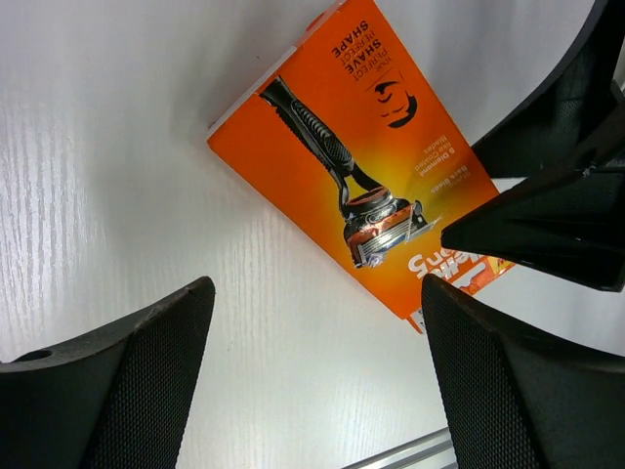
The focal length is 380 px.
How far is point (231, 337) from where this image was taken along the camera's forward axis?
23.2 centimetres

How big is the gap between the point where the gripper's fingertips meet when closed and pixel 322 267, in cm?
10.1

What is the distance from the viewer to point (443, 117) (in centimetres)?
20.3

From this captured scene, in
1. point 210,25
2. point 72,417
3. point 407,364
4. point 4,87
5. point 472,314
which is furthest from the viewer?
point 407,364

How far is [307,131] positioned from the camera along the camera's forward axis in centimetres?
19.0

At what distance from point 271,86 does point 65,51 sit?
91mm

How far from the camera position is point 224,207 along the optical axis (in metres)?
0.213

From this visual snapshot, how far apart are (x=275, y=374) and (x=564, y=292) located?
1.036 feet

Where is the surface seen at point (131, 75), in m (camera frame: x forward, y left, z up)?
(0.179, 0.088, 0.076)

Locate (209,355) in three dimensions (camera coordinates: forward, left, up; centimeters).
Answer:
(22.7, 6.5, -7.1)

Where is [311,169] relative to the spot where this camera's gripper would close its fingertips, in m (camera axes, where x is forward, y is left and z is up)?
(0.050, 0.002, 0.053)

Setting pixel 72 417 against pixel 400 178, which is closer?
pixel 72 417

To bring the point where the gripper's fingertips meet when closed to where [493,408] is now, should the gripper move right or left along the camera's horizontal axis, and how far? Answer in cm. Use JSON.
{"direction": "right", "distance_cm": 4.2}

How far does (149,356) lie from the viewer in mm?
94

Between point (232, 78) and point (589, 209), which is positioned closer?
point (589, 209)

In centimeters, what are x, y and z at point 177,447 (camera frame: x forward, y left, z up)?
(11.1, 4.1, -6.2)

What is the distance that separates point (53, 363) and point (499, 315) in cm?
10.2

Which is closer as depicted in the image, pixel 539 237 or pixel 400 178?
pixel 539 237

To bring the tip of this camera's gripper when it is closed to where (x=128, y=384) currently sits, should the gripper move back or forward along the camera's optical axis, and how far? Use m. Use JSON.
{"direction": "back", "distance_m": 0.065}

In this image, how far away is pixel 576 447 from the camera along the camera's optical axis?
6.2 centimetres

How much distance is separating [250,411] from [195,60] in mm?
212

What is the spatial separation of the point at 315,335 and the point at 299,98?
0.154m

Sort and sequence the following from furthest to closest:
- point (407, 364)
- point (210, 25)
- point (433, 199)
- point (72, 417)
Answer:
point (407, 364), point (433, 199), point (210, 25), point (72, 417)

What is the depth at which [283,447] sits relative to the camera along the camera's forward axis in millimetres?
268

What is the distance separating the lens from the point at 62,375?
2.47 inches

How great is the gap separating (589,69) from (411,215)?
0.114 metres

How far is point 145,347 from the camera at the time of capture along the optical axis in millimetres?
92
